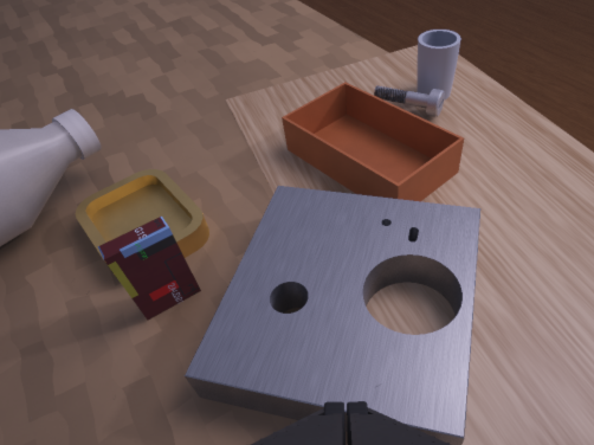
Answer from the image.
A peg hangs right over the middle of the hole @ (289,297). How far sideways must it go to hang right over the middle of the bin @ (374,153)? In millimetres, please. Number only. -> 137
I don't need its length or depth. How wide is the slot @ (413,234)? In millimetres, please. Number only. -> 5
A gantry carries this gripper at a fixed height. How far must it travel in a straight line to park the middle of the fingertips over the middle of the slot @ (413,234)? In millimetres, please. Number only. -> 116
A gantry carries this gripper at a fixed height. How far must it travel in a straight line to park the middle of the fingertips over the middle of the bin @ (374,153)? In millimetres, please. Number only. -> 204
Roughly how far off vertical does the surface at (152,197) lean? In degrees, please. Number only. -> 90
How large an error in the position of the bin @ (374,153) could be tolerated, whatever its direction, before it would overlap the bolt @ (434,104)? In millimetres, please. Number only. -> 22
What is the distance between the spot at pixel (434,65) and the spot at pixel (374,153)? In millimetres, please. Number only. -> 82
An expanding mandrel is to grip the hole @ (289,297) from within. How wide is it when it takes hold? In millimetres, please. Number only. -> 19
